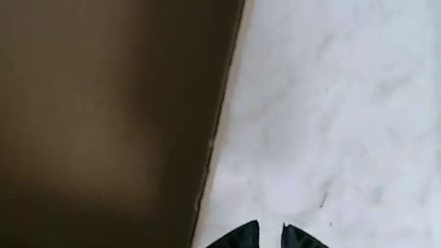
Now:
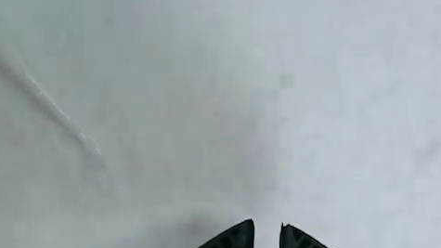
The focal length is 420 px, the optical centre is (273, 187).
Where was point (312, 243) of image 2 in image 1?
on the gripper
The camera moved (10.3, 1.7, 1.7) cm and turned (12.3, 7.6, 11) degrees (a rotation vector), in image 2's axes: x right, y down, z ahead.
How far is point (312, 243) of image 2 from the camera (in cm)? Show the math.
Match in image 1: it moves with the camera, so can't triangulate
Depth ≈ 12.5 cm
